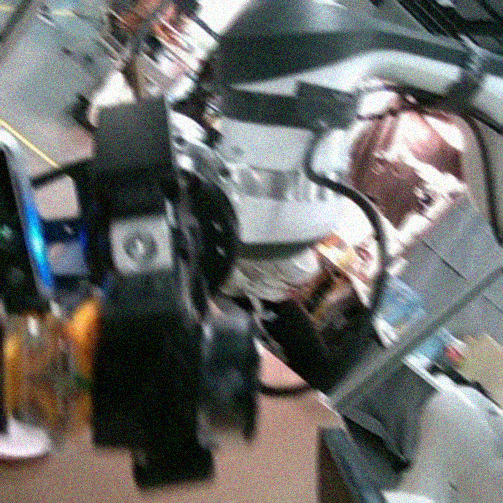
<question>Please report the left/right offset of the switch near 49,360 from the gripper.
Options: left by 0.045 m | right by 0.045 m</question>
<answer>left by 0.045 m</answer>
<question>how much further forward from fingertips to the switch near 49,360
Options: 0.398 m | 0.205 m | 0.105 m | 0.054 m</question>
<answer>0.054 m</answer>
